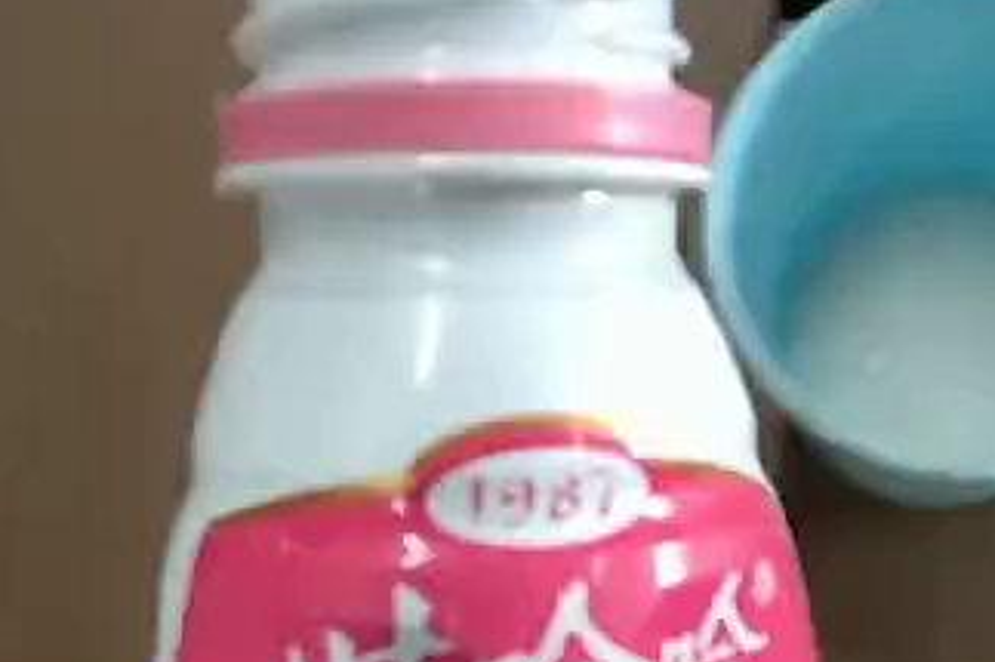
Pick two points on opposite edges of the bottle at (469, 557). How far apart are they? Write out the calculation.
Physical span ≈ 4.6 cm
Endpoints: (164, 557), (796, 557)
Span in pixels = 796 - 164 = 632 px
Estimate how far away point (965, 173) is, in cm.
22.2
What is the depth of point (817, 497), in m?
0.242
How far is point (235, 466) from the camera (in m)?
0.083
